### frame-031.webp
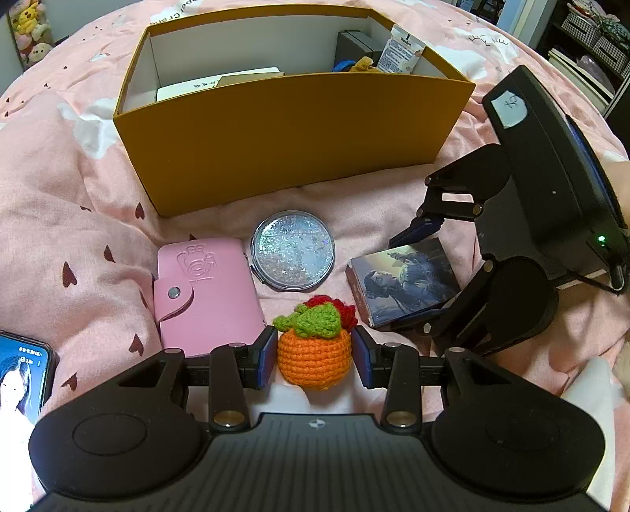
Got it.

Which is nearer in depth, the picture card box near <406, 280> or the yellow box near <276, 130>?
Going with the yellow box.
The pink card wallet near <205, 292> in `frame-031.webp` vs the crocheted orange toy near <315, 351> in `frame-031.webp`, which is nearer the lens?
It's the crocheted orange toy.
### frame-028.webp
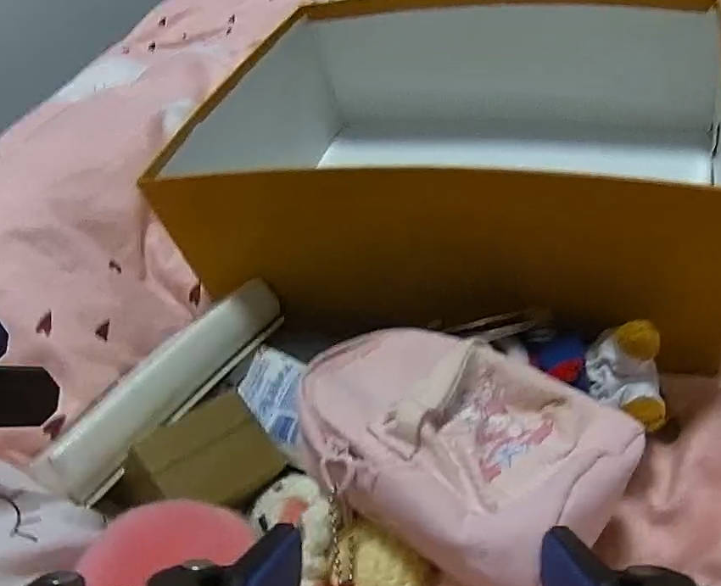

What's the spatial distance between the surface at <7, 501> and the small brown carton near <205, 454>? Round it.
Around 4 inches.
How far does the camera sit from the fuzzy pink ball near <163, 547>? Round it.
Roughly 8 inches.
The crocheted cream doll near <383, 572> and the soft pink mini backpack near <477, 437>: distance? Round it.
Straight line: 2 inches.
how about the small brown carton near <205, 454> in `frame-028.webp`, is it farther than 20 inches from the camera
No
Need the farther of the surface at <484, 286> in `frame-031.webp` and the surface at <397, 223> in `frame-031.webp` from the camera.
My answer is the surface at <397, 223> in `frame-031.webp`.
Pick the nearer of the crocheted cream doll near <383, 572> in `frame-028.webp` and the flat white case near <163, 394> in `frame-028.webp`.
The crocheted cream doll, I think.
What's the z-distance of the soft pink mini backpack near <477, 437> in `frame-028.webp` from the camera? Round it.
Looks like 8 inches.
